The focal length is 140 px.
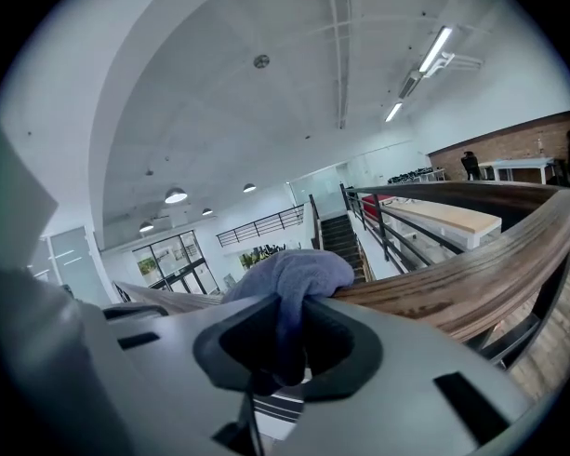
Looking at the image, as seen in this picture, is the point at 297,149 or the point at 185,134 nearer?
the point at 185,134

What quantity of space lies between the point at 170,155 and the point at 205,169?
5.711 ft

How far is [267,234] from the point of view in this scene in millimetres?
7533

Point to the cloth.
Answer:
(292, 270)

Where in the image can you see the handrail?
(456,270)

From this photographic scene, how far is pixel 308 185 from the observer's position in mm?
7721

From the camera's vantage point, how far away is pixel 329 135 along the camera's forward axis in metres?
5.104

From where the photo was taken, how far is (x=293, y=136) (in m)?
4.942

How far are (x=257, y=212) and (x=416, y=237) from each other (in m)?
6.852

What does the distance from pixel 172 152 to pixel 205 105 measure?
5.822 ft

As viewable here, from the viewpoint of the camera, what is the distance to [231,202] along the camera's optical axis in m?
7.331

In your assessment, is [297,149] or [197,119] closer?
[197,119]

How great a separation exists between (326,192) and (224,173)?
17.492 feet

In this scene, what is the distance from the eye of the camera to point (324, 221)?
6.212m

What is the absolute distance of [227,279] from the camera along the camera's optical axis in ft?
28.372

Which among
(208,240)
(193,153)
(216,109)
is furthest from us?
(208,240)

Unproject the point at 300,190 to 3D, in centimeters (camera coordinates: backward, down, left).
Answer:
(-789.3, -218.1, -91.1)

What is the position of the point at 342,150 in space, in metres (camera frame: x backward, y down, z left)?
(-5.168, -3.260, -2.413)

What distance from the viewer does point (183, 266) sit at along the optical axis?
6571mm
